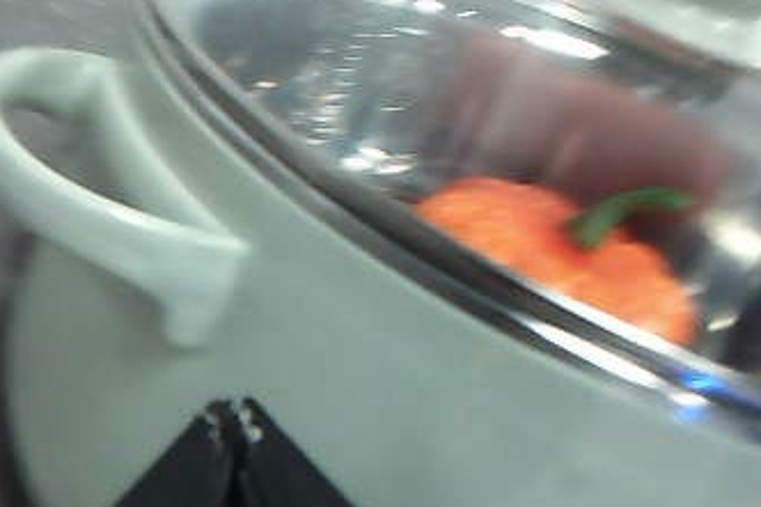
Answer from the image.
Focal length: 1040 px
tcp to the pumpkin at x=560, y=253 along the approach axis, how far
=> Still 5.6 inches.
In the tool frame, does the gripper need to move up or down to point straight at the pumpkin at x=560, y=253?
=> Move the gripper down.
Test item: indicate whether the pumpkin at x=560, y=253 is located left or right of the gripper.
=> Confirmed: right.
